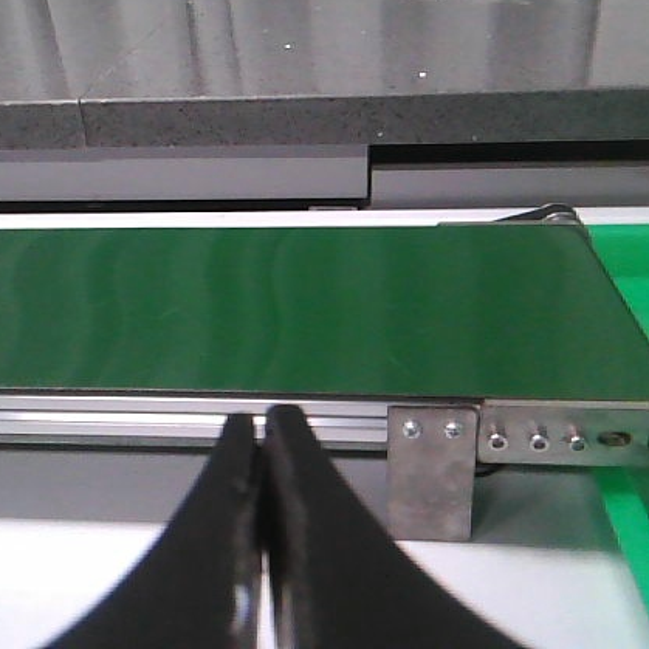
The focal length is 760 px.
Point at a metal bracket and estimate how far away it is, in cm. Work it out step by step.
Position in the image: (432, 436)
Endpoints: (389, 472), (474, 472)
Apparent size = 474 - 389 = 85 px
Physical size: about 3.3 cm
Depth = focal length * physical size / apparent size = 760 * 3.3 / 85 = 29.5 cm
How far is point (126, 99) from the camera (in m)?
0.581
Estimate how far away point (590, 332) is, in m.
0.323
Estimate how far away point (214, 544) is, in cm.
7.7
